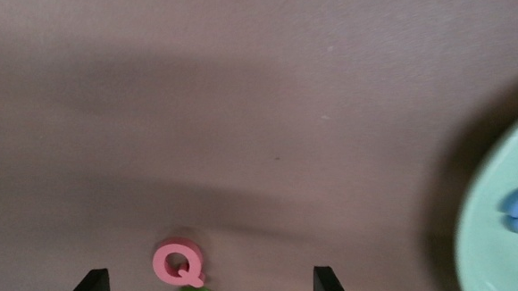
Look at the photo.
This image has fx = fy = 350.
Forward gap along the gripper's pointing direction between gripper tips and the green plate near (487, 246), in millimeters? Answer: 45 mm
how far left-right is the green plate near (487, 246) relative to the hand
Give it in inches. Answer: right: 6.6 in
